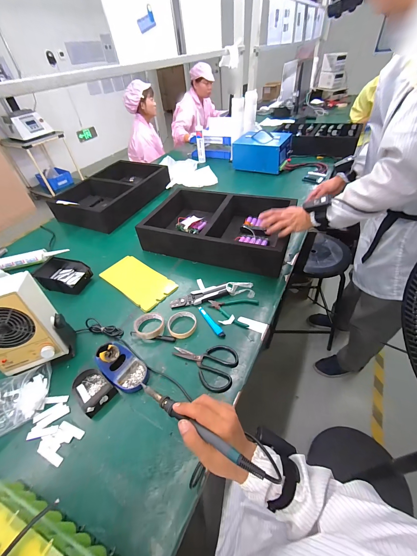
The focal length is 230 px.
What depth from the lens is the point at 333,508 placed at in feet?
1.04

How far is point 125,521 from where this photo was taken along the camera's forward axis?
0.40 m

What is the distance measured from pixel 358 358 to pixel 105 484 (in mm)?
1127

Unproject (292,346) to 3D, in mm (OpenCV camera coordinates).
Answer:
(467, 382, 1294)

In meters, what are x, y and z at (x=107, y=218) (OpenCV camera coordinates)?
(-0.445, -0.262, 1.034)

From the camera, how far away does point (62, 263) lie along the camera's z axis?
90.2 cm

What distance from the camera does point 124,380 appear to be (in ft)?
1.90

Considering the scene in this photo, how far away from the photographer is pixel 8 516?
1.048 feet

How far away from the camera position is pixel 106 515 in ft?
1.35

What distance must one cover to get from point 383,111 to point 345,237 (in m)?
1.45

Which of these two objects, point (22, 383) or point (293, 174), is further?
point (293, 174)

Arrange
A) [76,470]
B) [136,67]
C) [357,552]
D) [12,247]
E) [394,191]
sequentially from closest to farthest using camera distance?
1. [357,552]
2. [76,470]
3. [394,191]
4. [136,67]
5. [12,247]

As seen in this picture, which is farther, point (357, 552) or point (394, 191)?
point (394, 191)

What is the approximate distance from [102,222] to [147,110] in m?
1.20

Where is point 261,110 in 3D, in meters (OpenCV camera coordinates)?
(0.535, -1.693, 2.360)

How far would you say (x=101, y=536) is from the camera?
39.3 cm

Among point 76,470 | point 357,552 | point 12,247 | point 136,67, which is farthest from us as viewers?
point 12,247

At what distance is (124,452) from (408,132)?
861 mm

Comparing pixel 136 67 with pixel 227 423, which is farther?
pixel 136 67

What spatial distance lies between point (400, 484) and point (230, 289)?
3.139ft

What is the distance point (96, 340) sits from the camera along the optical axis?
0.67m

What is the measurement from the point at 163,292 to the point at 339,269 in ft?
2.48

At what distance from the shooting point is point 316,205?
24.91 inches
